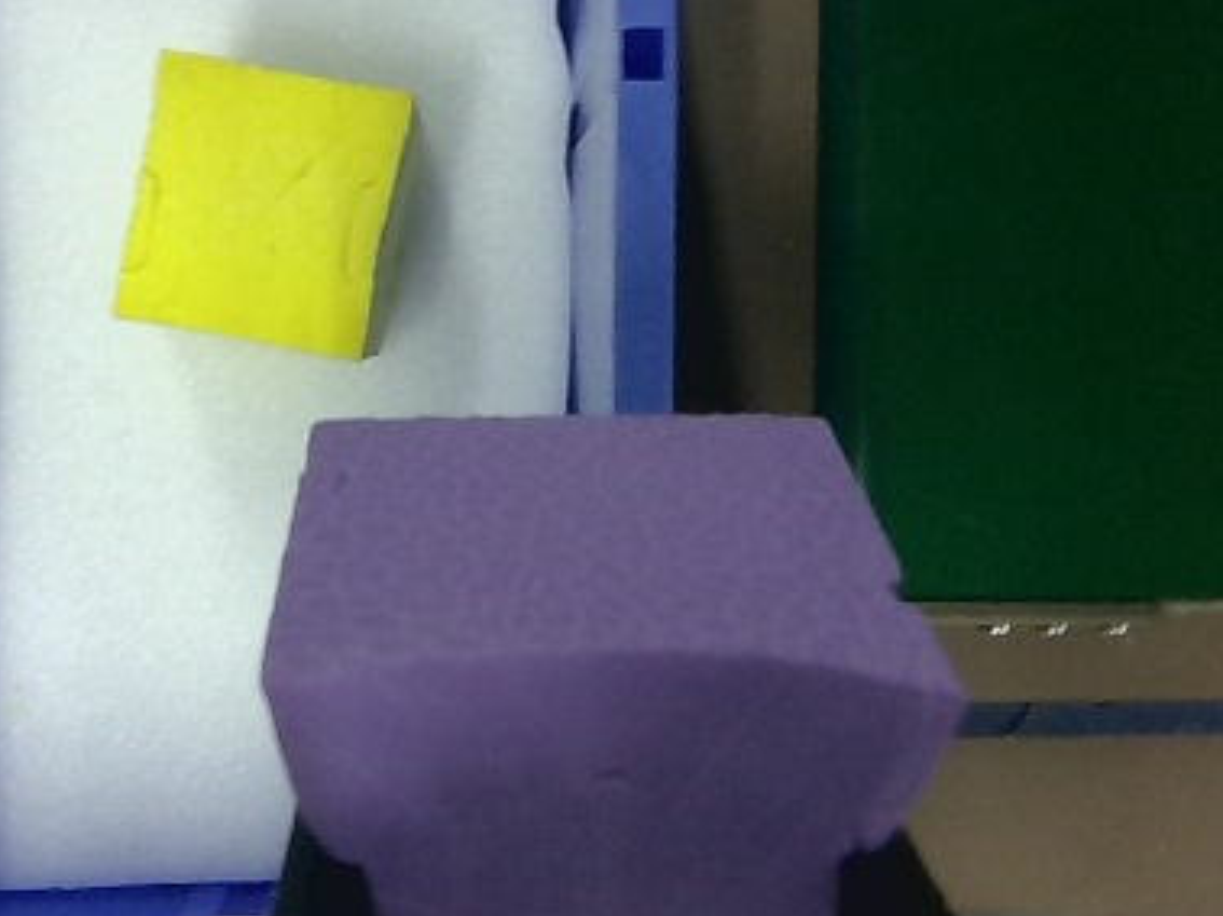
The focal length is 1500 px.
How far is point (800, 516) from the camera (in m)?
0.149
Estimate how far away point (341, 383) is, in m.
0.397
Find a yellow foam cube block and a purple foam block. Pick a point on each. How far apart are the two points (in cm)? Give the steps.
Yellow foam cube block: pixel (273, 163), depth ≈ 33.8 cm
Purple foam block: pixel (603, 678), depth ≈ 12.7 cm
Gap in the image plane ≈ 8.5 cm
Depth gap = 33.8 - 12.7 = 21.1 cm
Distance = sqrt(gap in the image plane^2 + depth gap^2) = sqrt(8.5^2 + 21.1^2) = 22.7 cm
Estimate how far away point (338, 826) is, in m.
0.130
